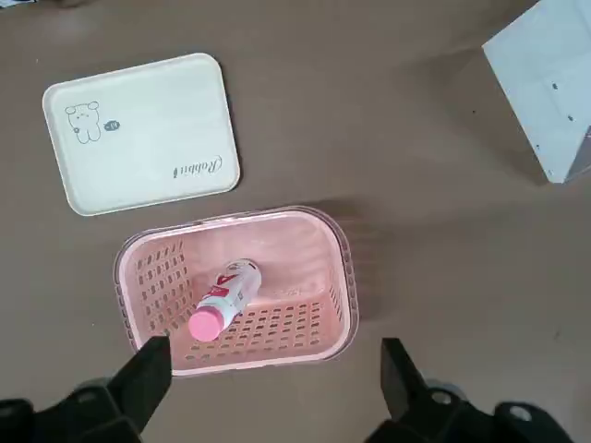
### Find the distance between the spot at <506, 275> and the camera. A rough figure will do.
58 cm.

### Find the distance between the pink perforated plastic basket located at <337, 267> and the camera. A rough figure will do.
43 cm.

### Find the distance between the spot at <523, 45> and the camera. A rough figure will do.
45 cm.

